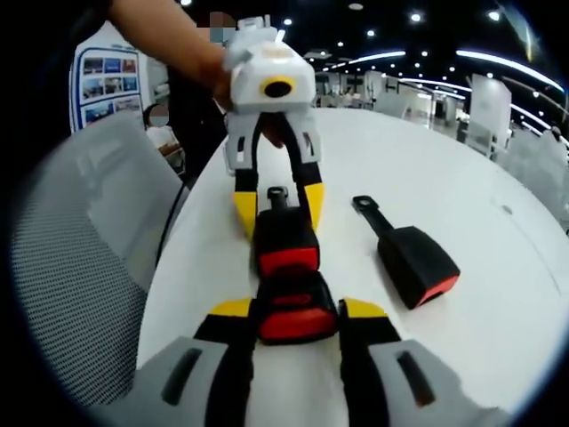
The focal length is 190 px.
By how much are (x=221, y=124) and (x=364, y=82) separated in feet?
17.886

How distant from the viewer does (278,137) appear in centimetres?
19.6

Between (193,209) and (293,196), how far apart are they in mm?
142

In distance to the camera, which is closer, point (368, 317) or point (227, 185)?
point (368, 317)

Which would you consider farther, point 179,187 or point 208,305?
point 179,187

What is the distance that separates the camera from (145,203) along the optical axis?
7.66 inches

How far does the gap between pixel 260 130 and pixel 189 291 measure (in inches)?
7.11

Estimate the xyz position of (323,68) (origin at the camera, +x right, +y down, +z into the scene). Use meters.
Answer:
(1.000, -4.541, 4.284)

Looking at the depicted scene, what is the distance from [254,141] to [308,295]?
5.71 inches

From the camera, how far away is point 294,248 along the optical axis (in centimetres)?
13.5

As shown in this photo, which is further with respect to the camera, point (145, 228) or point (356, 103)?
point (356, 103)

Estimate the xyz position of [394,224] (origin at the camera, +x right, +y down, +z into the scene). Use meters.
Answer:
(0.120, 0.008, 0.193)

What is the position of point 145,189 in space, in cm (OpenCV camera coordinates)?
(-19.9, -3.9, 20.0)

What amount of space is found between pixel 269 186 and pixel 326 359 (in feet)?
0.773

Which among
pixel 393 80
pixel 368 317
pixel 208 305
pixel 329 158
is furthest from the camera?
pixel 393 80

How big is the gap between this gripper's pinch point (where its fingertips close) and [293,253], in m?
0.038

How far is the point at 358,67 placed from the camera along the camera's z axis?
157.49 inches

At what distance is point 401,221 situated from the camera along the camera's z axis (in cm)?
19.8

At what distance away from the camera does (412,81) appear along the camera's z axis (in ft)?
12.002

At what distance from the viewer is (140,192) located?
0.620 ft

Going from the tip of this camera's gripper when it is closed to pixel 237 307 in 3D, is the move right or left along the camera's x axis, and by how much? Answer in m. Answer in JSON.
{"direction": "left", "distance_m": 0.033}

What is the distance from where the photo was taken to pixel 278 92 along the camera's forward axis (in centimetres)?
12.2

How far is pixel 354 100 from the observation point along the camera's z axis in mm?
4010

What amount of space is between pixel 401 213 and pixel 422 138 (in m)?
0.618

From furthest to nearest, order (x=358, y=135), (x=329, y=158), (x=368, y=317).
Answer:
1. (x=358, y=135)
2. (x=329, y=158)
3. (x=368, y=317)

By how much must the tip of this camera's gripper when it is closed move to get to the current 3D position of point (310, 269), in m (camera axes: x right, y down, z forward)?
(0.010, -0.026, 0.001)

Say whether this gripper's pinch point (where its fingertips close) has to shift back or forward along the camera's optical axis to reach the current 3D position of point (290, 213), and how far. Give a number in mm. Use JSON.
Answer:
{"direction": "forward", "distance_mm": 48}
